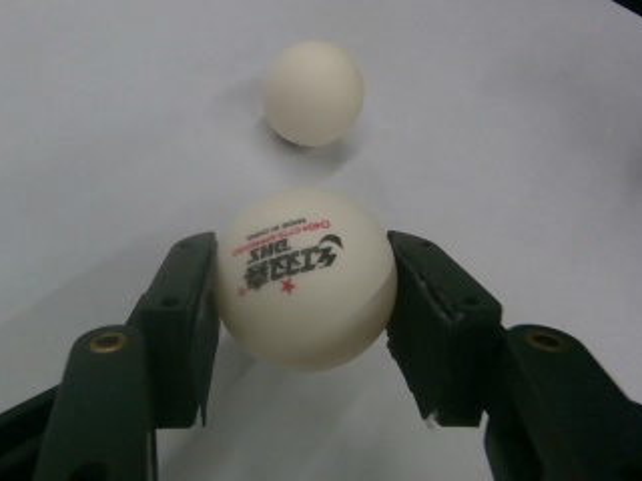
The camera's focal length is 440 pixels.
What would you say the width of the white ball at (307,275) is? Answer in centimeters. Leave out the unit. 3.4
